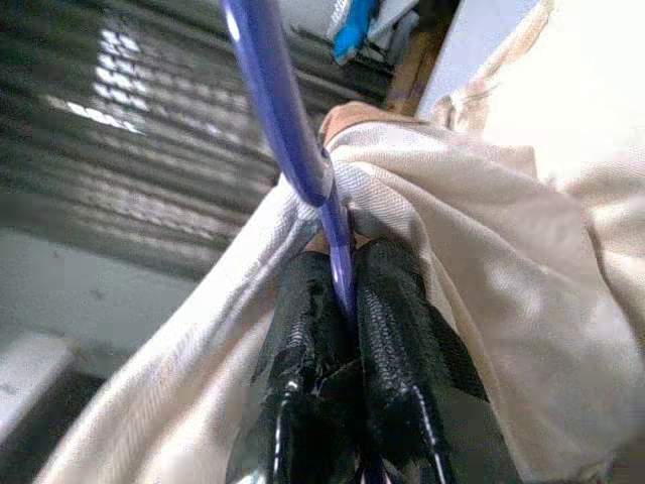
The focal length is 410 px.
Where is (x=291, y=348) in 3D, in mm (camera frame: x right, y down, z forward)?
(-5, 17, 64)

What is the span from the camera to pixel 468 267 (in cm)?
11.3

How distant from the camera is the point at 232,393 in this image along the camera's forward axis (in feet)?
0.299

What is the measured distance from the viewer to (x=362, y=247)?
0.284 ft

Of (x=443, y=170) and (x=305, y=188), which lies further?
(x=443, y=170)

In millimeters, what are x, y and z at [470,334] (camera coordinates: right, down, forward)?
(37, 24, 103)

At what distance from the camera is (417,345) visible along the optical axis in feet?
0.202

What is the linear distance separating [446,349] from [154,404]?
6.8 centimetres

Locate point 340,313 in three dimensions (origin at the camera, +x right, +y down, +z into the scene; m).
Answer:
(0.003, 0.014, 0.076)

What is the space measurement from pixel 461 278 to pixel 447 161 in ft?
0.118

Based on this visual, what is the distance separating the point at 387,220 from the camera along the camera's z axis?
0.091 metres

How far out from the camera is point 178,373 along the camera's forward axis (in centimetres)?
9.3

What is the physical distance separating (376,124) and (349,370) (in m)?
0.086

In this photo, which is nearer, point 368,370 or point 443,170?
point 368,370

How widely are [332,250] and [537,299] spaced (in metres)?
0.072

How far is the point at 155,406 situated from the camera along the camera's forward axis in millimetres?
93

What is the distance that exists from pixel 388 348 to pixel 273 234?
0.039 metres

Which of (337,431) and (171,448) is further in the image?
(171,448)

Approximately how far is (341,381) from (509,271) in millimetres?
74

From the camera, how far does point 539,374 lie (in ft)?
0.380

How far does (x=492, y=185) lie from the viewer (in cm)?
13.1
